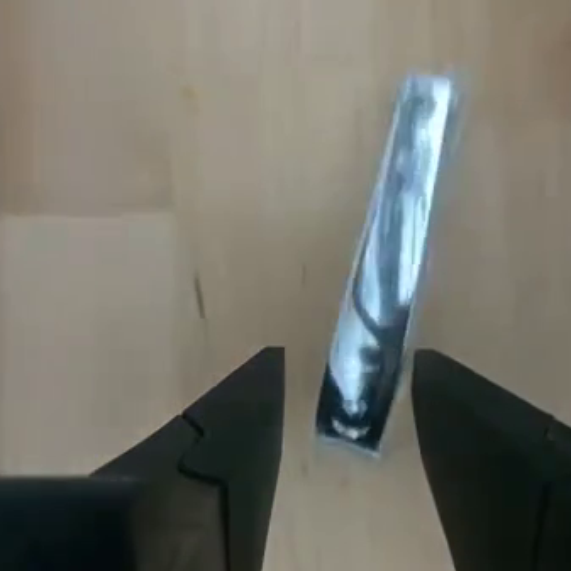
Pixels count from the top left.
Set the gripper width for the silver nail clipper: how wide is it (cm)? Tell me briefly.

About 1.3 centimeters, judging by the image.

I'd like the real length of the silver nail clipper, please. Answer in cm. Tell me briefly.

Probably 8.1 centimeters.

